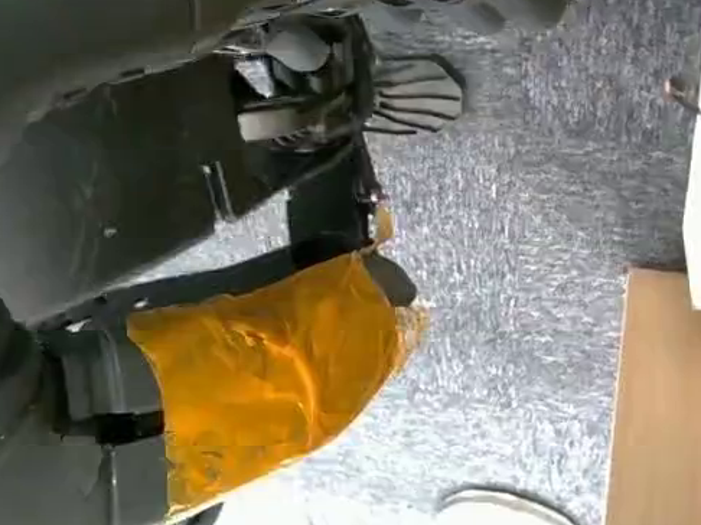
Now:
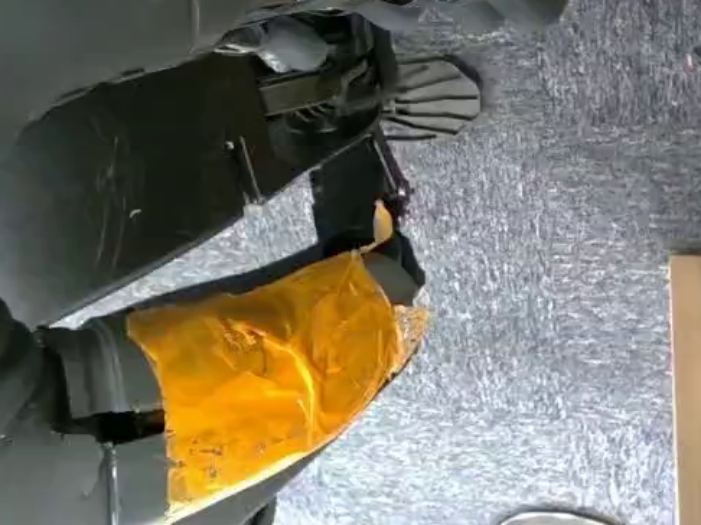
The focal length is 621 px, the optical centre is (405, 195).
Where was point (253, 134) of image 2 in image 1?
[228, 155]
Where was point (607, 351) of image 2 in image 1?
[562, 349]
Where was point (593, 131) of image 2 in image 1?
[568, 144]
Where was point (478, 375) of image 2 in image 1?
[437, 360]
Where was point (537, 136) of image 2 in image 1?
[514, 142]
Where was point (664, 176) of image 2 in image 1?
[632, 193]
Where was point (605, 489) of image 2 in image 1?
[547, 475]
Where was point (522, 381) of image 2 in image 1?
[479, 370]
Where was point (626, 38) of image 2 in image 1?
[609, 58]
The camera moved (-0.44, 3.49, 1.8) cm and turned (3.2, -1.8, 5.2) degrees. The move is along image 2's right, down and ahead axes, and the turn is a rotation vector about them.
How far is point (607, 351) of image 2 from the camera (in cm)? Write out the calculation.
In image 1: (562, 349)
Lens distortion: small
Without the rotation = (562, 349) rotated by (-3.2, 1.8, -5.2) degrees = (601, 372)
Disparity in y = 372 - 351 = 21 px
Pixels from centre = 372 - 195 = 177 px
Depth = (focal length * move down - pixels from centre * move ahead) / disparity = (621 * 3.49 - 177 * 1.8) / 21 = (2167.29 - 318.6) / 21 = 1848.69 / 21 = 88.0 cm
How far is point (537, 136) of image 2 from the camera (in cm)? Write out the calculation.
In image 1: (514, 142)
Lens distortion: small
Without the rotation = (514, 142) rotated by (-3.2, 1.8, -5.2) degrees = (530, 166)
Disparity in y = 166 - 136 = 30 px
Pixels from centre = 166 - 195 = -29 px
Depth = (focal length * move down - pixels from centre * move ahead) / disparity = (621 * 3.49 - (-29) * 1.8) / 30 = (2167.29 - (-52.2)) / 30 = 2219.49 / 30 = 74.0 cm
